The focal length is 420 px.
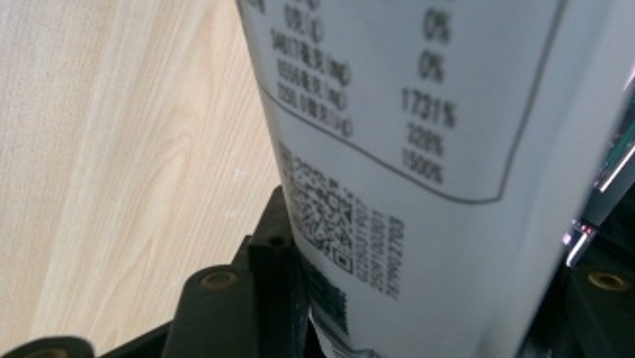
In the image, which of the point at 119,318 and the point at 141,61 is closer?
the point at 141,61

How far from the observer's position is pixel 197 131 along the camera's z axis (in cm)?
27.5

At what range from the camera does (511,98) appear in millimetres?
46

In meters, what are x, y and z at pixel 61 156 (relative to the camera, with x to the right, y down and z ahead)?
(-0.118, -0.010, 0.205)

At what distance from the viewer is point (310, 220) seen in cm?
7.6

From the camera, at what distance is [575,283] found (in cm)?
6.8

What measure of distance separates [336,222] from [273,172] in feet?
1.064

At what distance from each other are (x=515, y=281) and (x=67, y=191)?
21.9cm

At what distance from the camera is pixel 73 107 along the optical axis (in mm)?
196

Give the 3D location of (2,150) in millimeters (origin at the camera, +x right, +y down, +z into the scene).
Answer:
(-128, -11, 182)

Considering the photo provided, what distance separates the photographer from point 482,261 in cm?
6.1

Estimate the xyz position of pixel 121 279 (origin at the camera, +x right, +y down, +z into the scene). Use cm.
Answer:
(-13.0, 6.7, 29.2)

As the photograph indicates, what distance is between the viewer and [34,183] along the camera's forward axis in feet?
0.659

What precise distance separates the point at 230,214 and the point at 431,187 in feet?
1.068

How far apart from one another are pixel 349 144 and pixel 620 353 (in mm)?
47

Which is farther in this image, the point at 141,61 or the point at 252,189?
the point at 252,189

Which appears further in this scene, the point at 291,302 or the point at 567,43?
the point at 291,302

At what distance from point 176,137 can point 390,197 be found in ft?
0.729

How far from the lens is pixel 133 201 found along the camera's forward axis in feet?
0.854

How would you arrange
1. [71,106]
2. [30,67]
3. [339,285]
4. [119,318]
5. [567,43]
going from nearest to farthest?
[567,43], [339,285], [30,67], [71,106], [119,318]

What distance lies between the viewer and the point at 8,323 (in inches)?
9.22

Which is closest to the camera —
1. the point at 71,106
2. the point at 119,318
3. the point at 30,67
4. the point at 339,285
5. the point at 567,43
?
the point at 567,43
